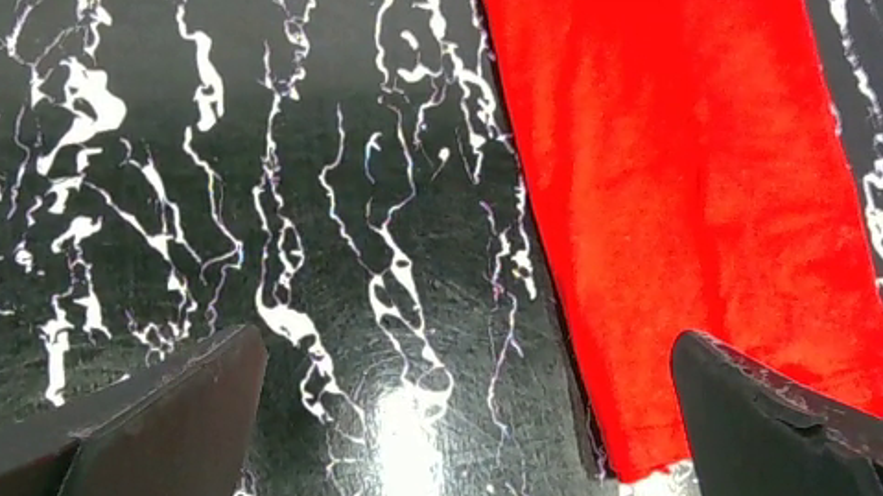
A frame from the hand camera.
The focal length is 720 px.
**does the gripper need to shift left to line up with the red cloth at (668, 102)
(Y/N)**
N

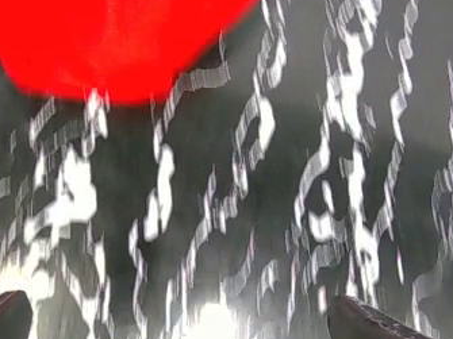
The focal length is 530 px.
**does the gripper need to shift left to line up with the red cloth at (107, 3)
(Y/N)**
Y

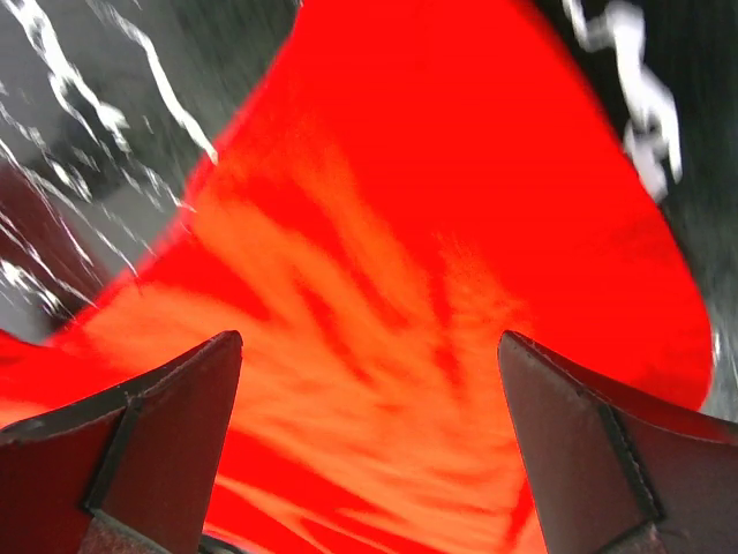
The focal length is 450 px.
**does the gripper need to shift left to line up with the red cloth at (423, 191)
(Y/N)**
N

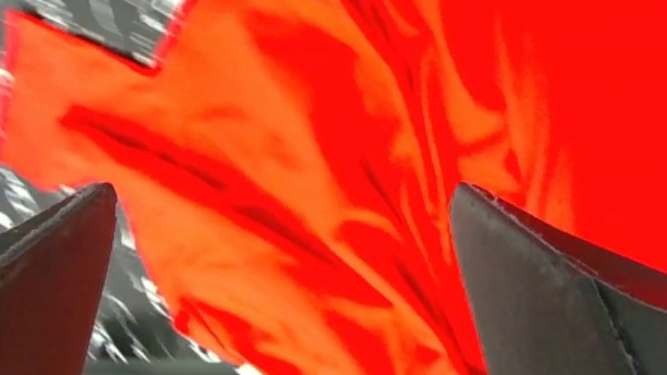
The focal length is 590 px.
**does the gripper need to shift left to line up with the red cloth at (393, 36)
(Y/N)**
N

